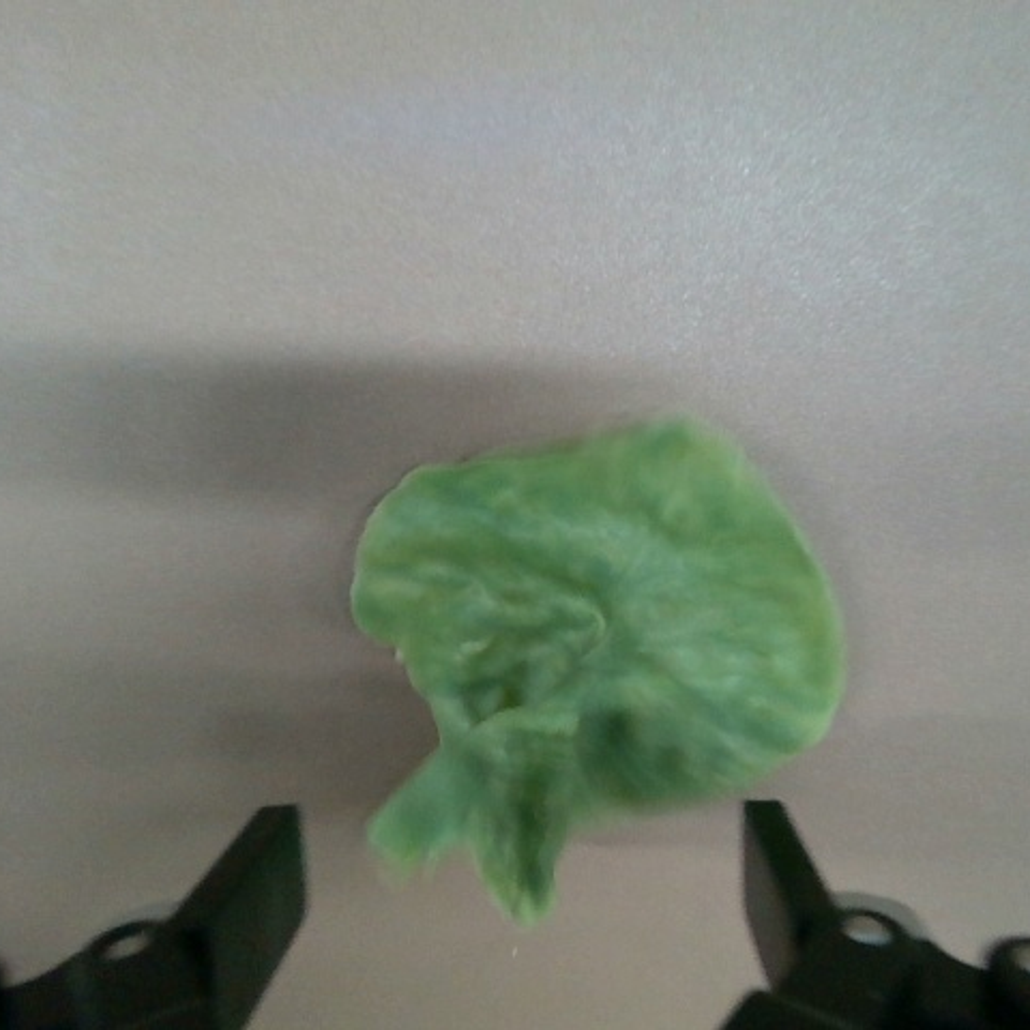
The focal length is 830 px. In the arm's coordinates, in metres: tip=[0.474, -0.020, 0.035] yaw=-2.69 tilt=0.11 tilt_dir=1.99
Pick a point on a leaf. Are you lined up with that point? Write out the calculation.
Leaf: at (604, 606)
Going straight down, the gripper lands at: (530, 742)
Error right in the picture ≈ 0.018 m
Error up in the picture ≈ 0.032 m
Picture right, in the arm's axes = (cos(yaw), sin(yaw)) = (cos(-2.69), sin(-2.69)) = (-0.900, -0.436)
Picture up, in the arm's axes = (-sin(yaw), cos(yaw)) = (0.436, -0.900)
Move = error right × picture right + error up × picture up = 0.018 × (-0.900, -0.436) + 0.032 × (0.436, -0.900) = (-0.002, -0.037) m
Target = tip + move = (0.474, -0.020) + (-0.002, -0.037) = (0.472, -0.057) m
Distance to move = √((-0.002)² + (-0.037)²) = 0.037 m
Lined up (within 0.02 m)? 0.037 ≥ 0.02, so no
